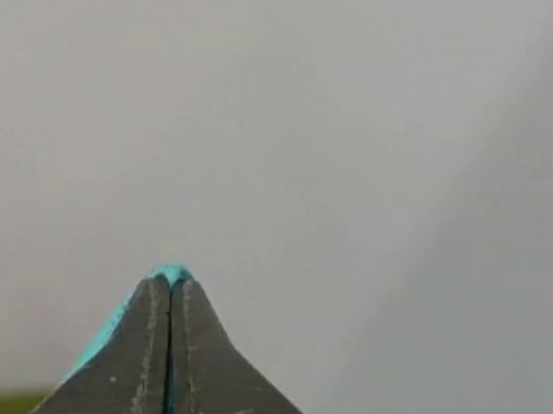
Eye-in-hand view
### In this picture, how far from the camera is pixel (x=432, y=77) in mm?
634 mm

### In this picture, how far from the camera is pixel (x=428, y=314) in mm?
709 mm

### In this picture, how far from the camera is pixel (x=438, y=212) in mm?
673 mm

